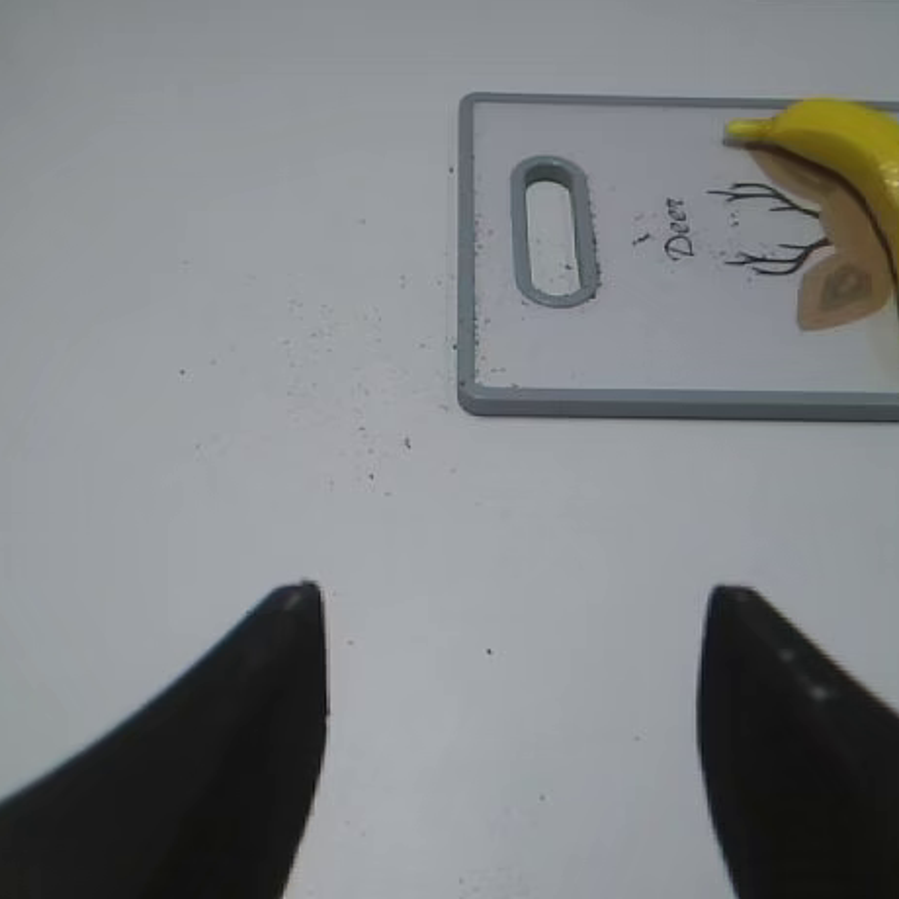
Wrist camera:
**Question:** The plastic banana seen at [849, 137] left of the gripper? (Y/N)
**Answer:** N

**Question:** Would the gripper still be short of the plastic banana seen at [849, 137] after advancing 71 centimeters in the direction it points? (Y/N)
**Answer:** N

